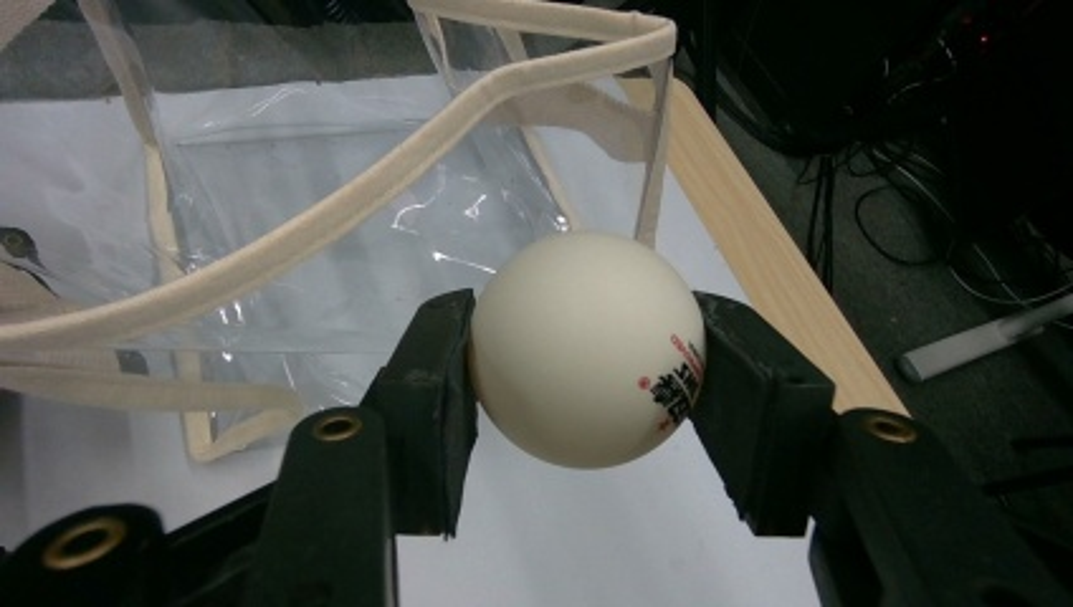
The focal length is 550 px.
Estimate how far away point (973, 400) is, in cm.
126.0
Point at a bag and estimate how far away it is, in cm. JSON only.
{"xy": [244, 216], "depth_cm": 33.1}
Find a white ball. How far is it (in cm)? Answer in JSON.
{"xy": [585, 347], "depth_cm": 7.9}
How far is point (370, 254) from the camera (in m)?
0.340
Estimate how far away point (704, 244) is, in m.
0.414
